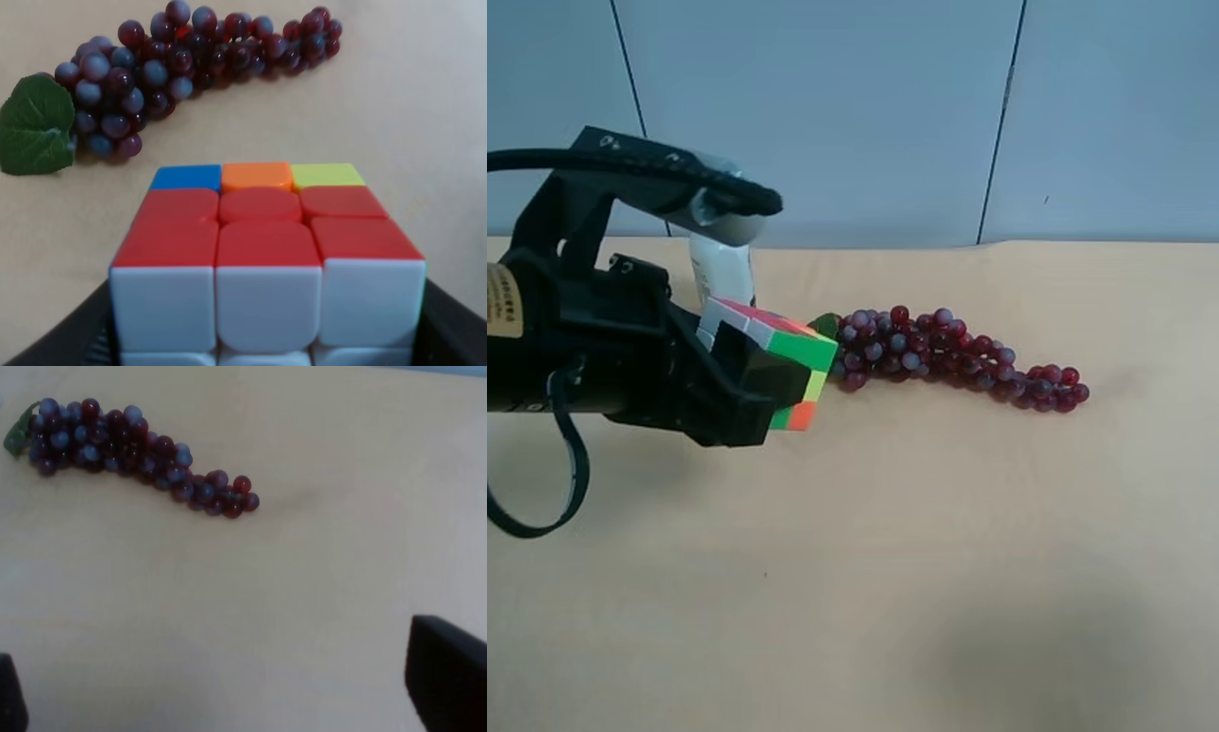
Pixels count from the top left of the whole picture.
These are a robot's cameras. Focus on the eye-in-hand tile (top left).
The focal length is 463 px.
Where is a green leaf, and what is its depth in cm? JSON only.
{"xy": [33, 127], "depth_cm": 29.6}
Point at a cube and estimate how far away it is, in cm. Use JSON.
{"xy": [267, 259], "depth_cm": 8.1}
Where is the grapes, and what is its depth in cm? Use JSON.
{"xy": [197, 61], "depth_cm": 35.2}
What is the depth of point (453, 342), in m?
0.09
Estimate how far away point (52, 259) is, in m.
0.30
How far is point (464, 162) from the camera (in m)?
0.39
